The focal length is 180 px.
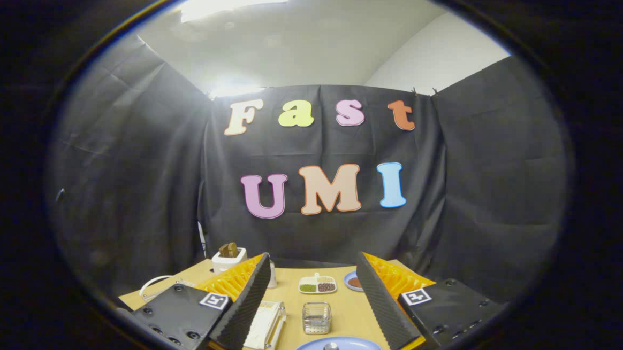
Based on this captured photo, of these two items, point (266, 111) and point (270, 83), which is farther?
point (270, 83)

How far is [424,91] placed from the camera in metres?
1.277

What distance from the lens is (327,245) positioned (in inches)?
37.46

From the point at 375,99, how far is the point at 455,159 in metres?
0.771

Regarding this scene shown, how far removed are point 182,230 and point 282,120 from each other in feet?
3.607

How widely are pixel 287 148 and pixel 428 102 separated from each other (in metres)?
1.270

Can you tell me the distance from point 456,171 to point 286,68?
2646 mm

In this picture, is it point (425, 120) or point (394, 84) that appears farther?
point (394, 84)

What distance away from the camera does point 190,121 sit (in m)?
1.037

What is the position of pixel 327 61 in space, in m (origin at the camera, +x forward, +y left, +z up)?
(2.123, -0.239, 2.018)

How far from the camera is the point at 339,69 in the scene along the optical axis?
91.91 inches

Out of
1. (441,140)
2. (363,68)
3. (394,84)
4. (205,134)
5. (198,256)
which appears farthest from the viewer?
(363,68)

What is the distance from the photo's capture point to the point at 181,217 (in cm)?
88.5

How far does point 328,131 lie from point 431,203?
87.2 cm

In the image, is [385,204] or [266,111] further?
[266,111]

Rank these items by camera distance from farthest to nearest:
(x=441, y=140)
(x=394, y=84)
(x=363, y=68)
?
(x=363, y=68), (x=394, y=84), (x=441, y=140)

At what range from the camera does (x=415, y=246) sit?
0.882 m

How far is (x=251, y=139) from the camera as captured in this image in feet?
3.703

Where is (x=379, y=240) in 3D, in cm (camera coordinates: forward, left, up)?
(91.3, -40.6, -44.1)

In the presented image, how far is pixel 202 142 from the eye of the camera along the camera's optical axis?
115.6 centimetres

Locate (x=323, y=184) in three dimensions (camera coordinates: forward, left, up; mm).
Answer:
(1039, -68, -61)

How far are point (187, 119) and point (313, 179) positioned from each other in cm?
107.9

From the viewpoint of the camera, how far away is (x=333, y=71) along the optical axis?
238.4 cm
